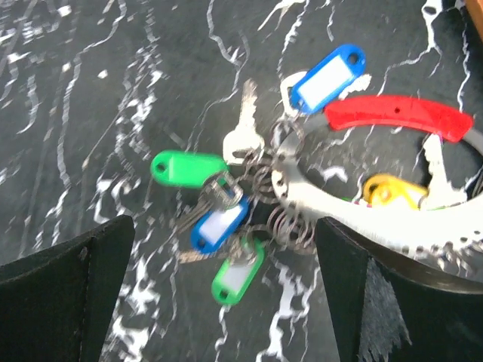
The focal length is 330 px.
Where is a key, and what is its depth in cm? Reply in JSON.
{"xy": [444, 195], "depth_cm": 18.8}
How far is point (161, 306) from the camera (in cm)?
22.8
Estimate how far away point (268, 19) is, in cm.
19.7
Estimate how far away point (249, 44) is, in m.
0.200
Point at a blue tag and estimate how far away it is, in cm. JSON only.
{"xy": [338, 69], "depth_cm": 18.9}
